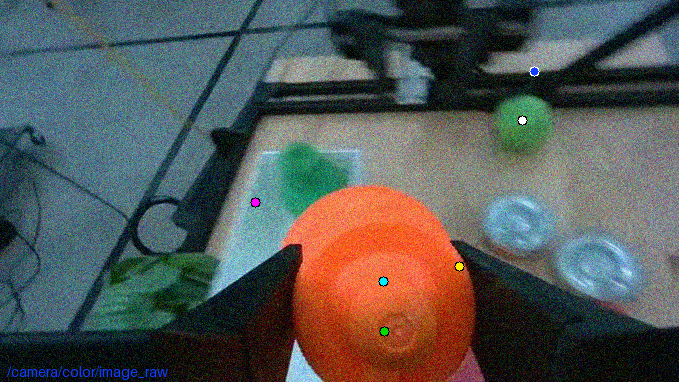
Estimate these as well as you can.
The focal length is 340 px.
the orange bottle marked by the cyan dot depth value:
7 centimetres
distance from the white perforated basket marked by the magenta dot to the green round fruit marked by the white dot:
38 centimetres
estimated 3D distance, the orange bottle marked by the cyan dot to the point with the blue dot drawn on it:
64 centimetres
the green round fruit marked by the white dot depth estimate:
48 centimetres
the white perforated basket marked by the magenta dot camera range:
45 centimetres
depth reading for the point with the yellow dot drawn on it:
8 centimetres
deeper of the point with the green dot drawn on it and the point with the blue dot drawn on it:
the point with the blue dot drawn on it
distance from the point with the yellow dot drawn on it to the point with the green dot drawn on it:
3 centimetres
